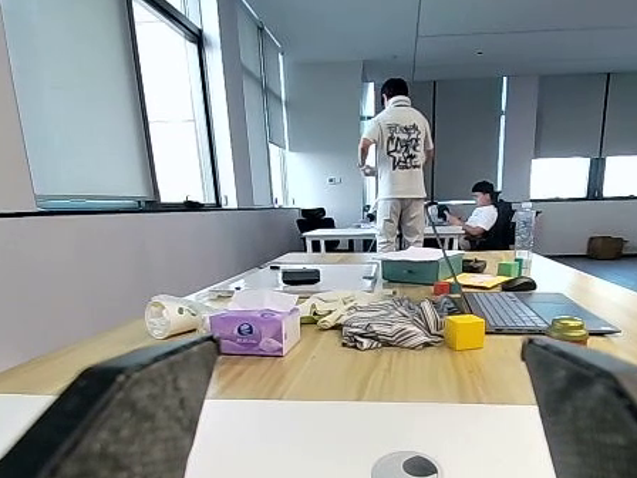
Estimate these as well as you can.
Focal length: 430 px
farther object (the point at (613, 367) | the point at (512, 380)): point at (512, 380)
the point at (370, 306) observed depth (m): 0.699
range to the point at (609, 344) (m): 0.561
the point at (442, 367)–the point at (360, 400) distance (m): 0.142
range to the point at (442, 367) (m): 0.531
